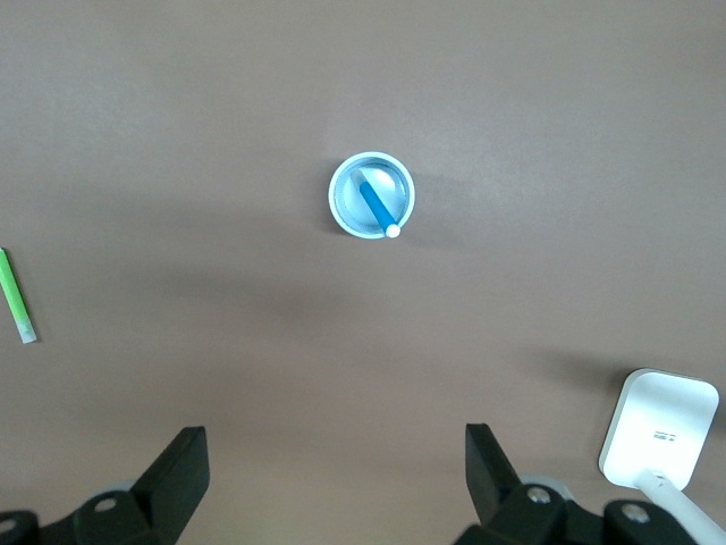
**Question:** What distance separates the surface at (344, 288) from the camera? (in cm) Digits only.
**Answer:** 57.3

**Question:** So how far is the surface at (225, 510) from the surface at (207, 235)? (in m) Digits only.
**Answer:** 0.405

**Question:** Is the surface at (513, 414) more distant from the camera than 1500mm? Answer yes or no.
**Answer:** No

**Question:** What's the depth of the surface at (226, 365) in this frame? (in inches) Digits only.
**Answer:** 23.6

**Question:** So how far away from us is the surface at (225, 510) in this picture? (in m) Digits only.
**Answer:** 0.642

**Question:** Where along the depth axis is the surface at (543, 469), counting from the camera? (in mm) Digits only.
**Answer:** 612

